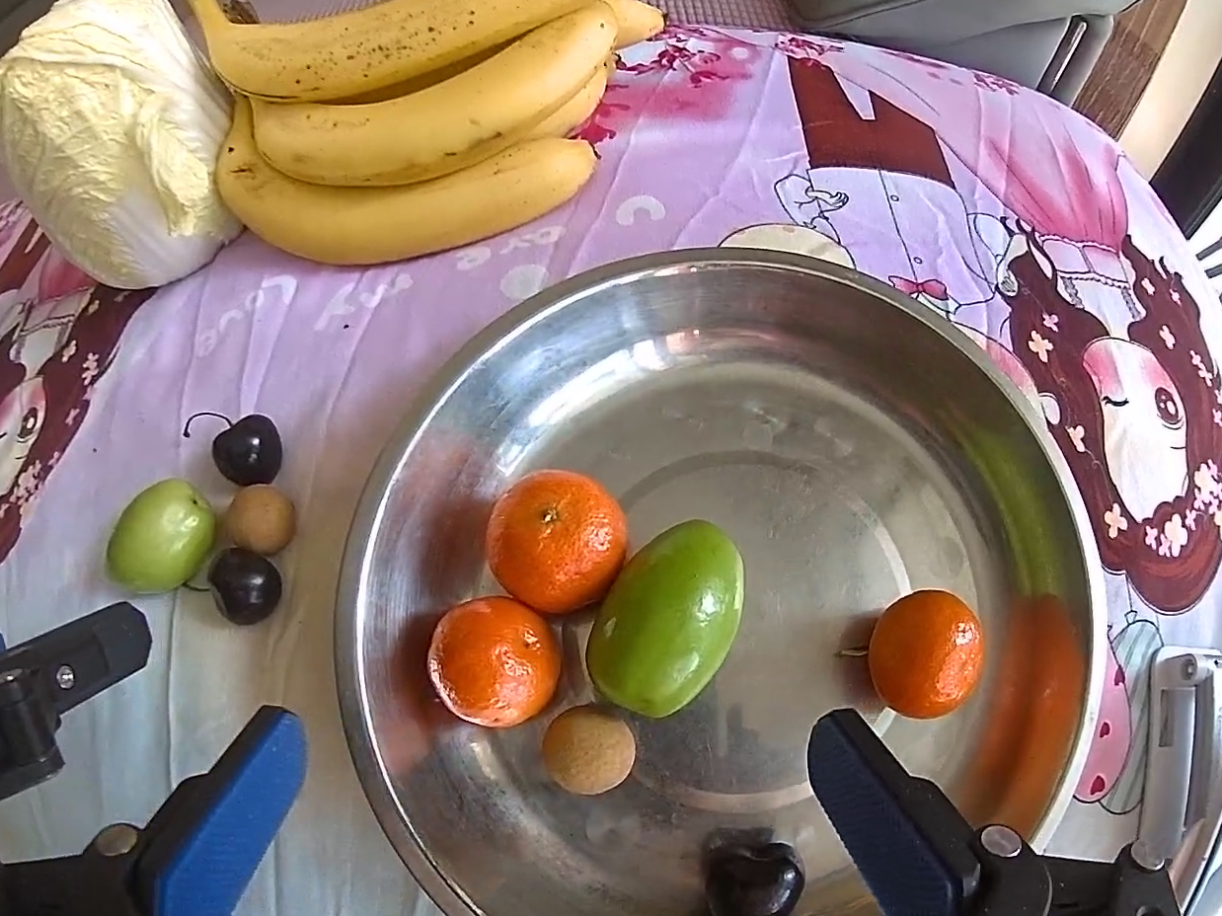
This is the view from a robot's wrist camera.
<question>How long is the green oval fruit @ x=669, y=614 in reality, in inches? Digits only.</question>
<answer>2.2</answer>
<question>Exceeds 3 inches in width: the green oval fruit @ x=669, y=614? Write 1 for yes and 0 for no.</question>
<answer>0</answer>
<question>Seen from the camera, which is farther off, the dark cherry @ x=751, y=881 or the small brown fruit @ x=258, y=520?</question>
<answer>small brown fruit</answer>
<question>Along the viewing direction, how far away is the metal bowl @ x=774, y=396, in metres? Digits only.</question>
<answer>0.198</answer>
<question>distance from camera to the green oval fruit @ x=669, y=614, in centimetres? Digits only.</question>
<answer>15.4</answer>
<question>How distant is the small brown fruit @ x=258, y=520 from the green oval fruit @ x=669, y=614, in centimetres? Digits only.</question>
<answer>14.5</answer>
